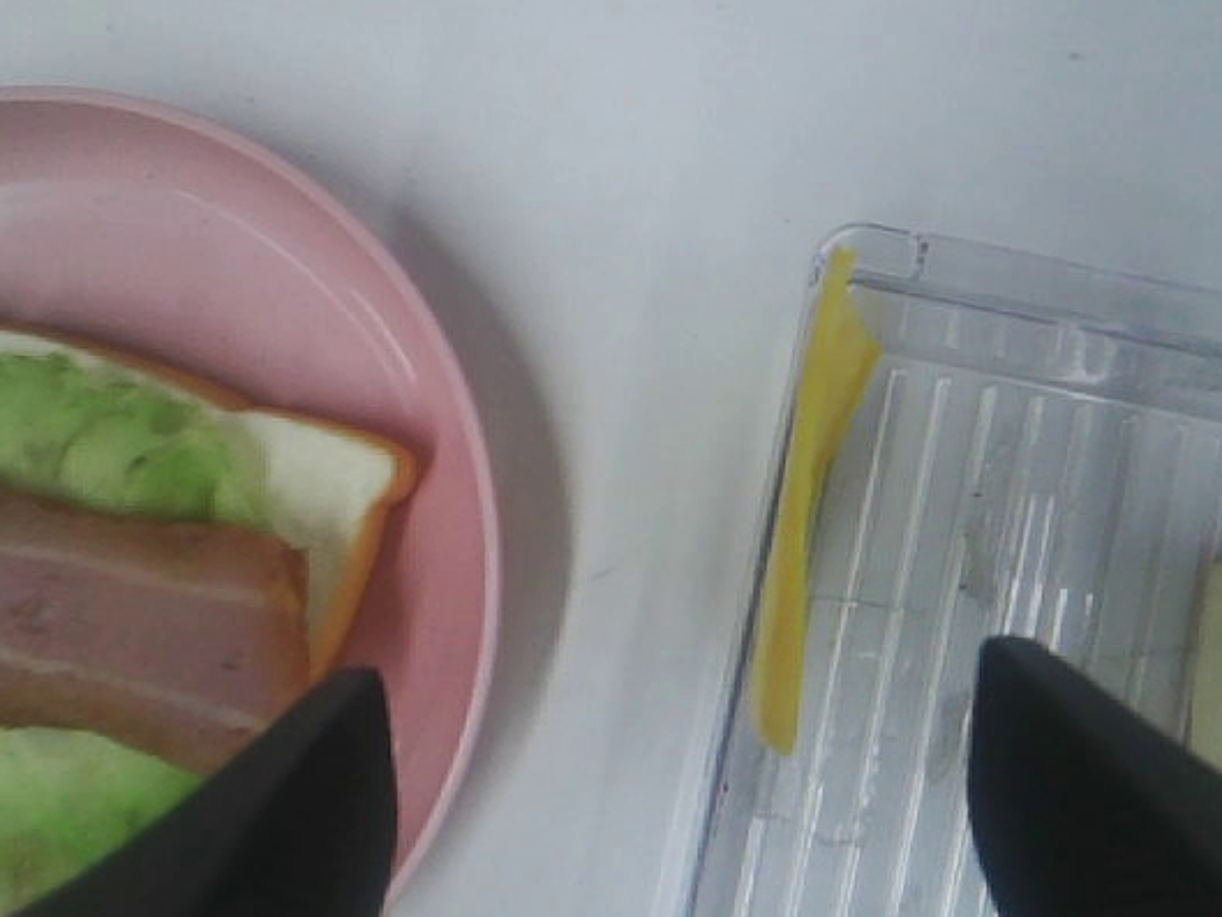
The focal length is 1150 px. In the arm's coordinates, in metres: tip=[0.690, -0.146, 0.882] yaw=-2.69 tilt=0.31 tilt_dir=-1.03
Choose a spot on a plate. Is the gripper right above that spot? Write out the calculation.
Plate: pixel (123, 222)
Going straight down, the gripper lands at: (662, 534)
Offset right in the image ≈ -0.124 m
Offset up in the image ≈ 0.070 m
Image right, in the arm's axes = (cos(yaw), sin(yaw)) = (cos(-2.69), sin(-2.69)) = (-0.900, -0.436)
Image up, in the arm's axes = (-sin(yaw), cos(yaw)) = (0.436, -0.900)
Move = offset right × image right + offset up × image up = -0.124 × (-0.900, -0.436) + 0.070 × (0.436, -0.900) = (0.142, -0.009) m
Target = tip + move = (0.690, -0.146) + (0.142, -0.009) = (0.832, -0.155) m
Distance to move = √(0.142² + (-0.009)²) = 0.142 m
Lined up (within 0.02 m)? 0.142 ≥ 0.02, so no
